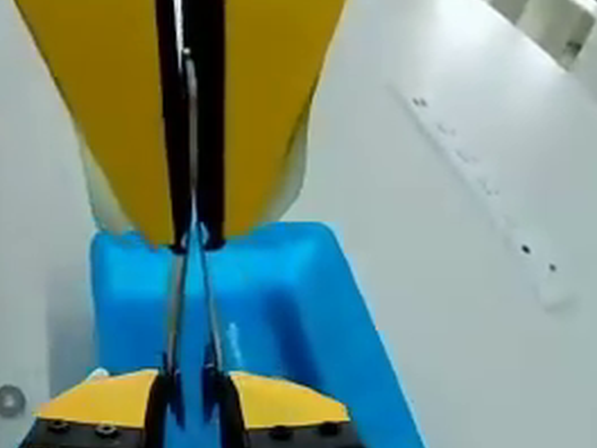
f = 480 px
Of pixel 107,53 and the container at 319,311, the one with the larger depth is the container at 319,311.
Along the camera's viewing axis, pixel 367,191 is 0.370 m out.
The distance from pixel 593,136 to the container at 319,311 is 0.650 m.
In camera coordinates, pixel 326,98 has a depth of 0.443 m.
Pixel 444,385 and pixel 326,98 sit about 0.283 m from each other.
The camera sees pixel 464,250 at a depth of 0.364 m.
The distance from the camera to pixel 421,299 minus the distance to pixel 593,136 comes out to -0.349 m.
